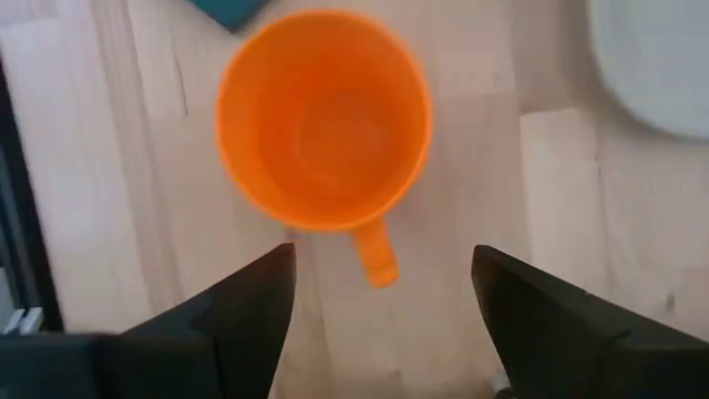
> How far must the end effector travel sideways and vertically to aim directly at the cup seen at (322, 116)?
Left 28mm / up 27mm
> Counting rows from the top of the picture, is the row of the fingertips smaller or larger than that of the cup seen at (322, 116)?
Larger
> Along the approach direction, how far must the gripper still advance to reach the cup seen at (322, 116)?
Around 115mm
